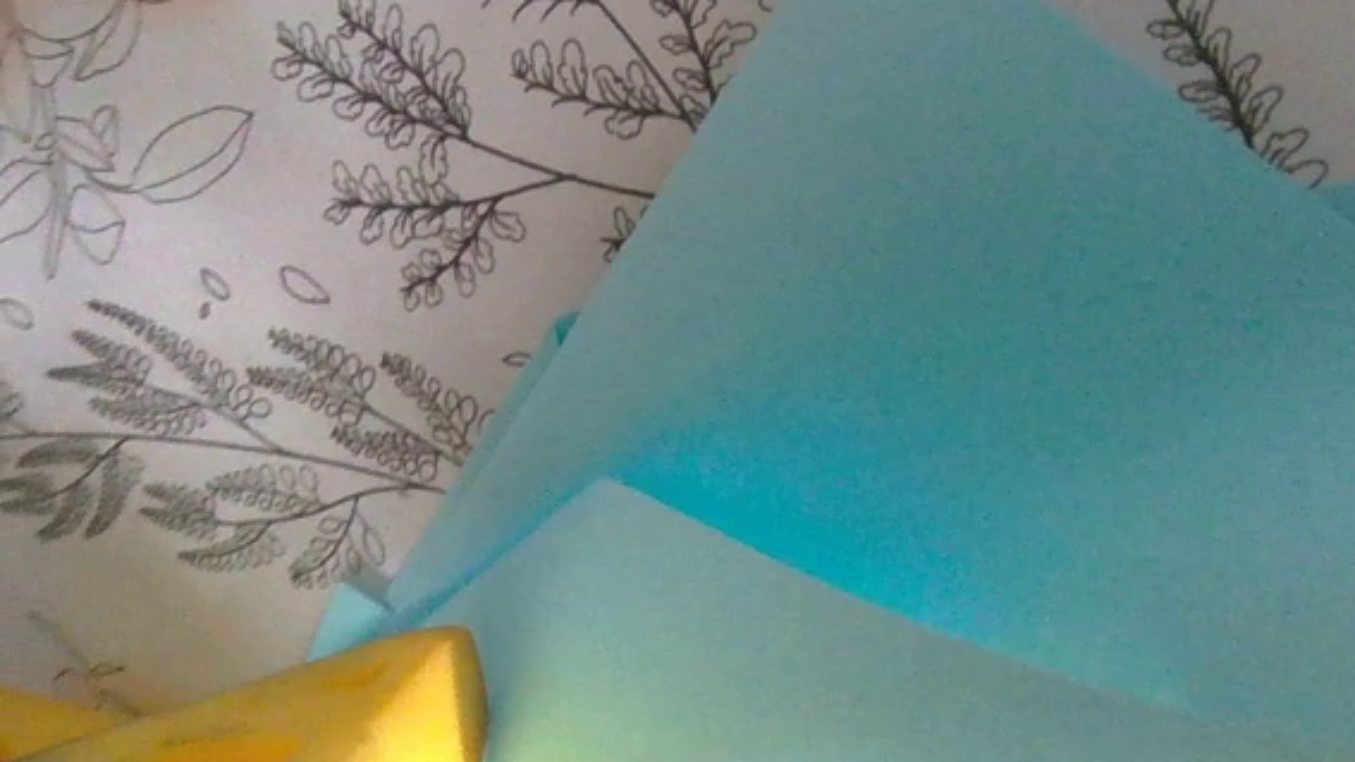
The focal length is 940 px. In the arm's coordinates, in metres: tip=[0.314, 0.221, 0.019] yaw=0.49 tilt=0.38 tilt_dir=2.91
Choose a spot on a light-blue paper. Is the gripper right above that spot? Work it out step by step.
Light-blue paper: at (1004, 364)
Spot straight below the gripper: (783, 670)
Offset right in the picture ≈ 0.021 m
Offset up in the picture ≈ 0.033 m
Picture right, in the arm's axes = (cos(yaw), sin(yaw)) = (cos(0.49), sin(0.49)) = (0.882, 0.471)
Picture up, in the arm's axes = (-sin(yaw), cos(yaw)) = (-0.471, 0.882)
Move = offset right × picture right + offset up × picture up = 0.021 × (0.882, 0.471) + 0.033 × (-0.471, 0.882) = (0.003, 0.039) m
New position = tip + move = (0.314, 0.221) + (0.003, 0.039) = (0.317, 0.260) m
Distance to move = √(0.003² + 0.039²) = 0.039 m
Lined up (within 0.02 m)? 0.039 ≥ 0.02, so no
